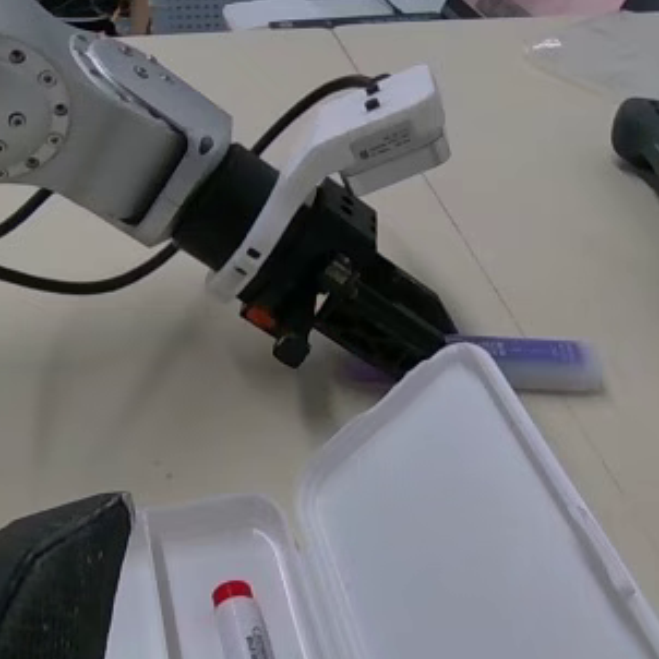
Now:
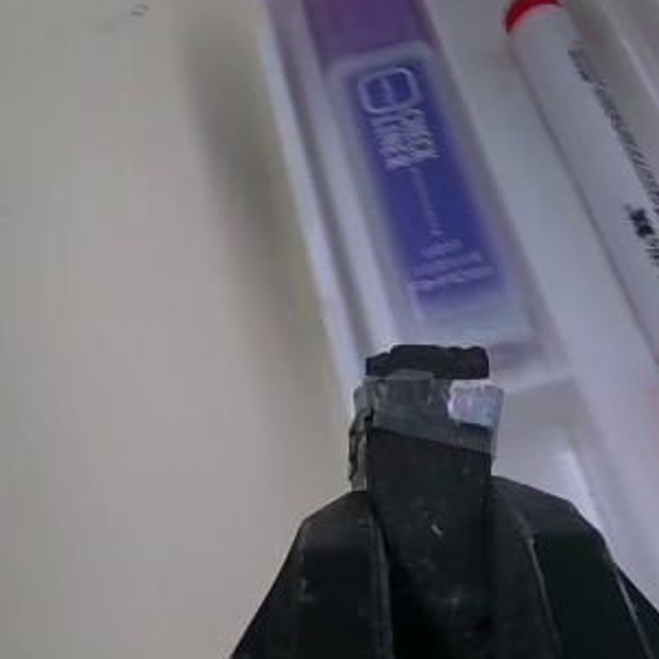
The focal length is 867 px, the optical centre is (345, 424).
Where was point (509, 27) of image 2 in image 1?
[216, 603]
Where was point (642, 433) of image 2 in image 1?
out of view
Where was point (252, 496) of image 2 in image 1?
out of view
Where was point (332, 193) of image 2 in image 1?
out of view
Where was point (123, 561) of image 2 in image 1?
out of view
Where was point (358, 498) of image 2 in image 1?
on the gripper
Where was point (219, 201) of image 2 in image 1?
out of view
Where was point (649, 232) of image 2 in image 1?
out of view
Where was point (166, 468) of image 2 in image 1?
out of view
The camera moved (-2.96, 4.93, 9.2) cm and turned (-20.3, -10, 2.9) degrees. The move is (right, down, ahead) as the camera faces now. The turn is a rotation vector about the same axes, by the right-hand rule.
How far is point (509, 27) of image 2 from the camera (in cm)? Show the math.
Match in image 1: (216, 603)
Lens distortion: small
Without the rotation = (216, 603) rotated by (20.3, 10, -2.9) degrees = (372, 294)
Shift in y = 294 − 27 = 267 px
Pixels from centre = 294 − 424 = -130 px
Depth = (focal length × move down − pixels from centre × move ahead) / shift = (867 × 4.93 − (-130) × 9.2) / 267 = (4274.31 − (-1196)) / 267 = 5470.31 / 267 = 20.5 cm
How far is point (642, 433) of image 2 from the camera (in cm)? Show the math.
Match in image 1: out of view, so can't triangulate
Depth by eye ≈ 15.9 cm
